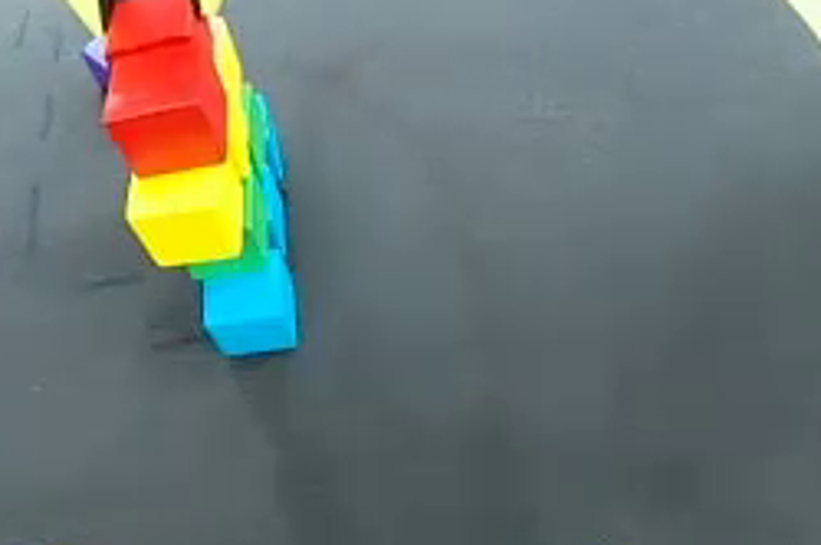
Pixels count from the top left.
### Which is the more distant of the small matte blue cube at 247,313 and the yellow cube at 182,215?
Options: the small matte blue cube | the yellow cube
the small matte blue cube

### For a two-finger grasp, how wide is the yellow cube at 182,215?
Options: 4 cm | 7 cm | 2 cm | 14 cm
4 cm

